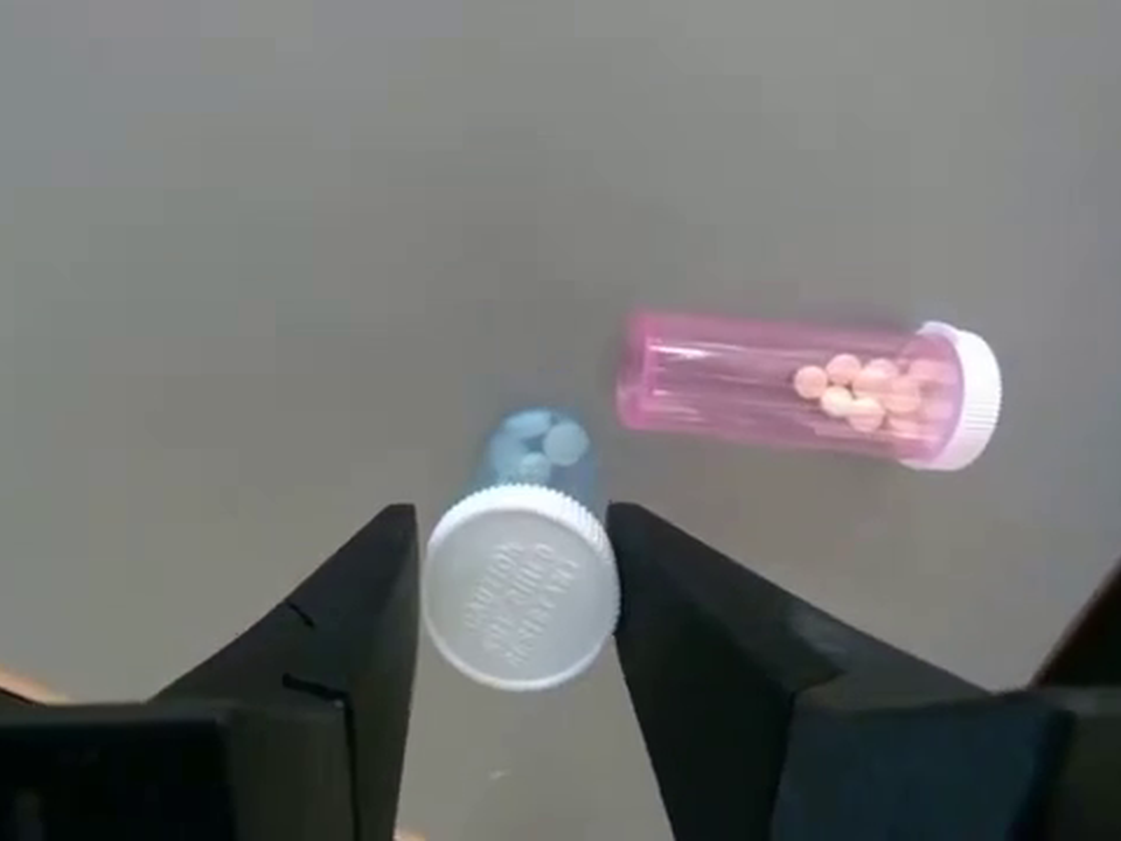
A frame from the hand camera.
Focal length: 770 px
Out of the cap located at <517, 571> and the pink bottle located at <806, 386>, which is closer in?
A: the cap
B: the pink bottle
A
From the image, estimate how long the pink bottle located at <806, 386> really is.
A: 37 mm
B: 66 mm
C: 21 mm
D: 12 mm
B
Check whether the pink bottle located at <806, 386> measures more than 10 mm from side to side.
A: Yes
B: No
A
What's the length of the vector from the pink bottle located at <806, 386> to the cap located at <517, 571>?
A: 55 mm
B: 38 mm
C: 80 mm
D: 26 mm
C
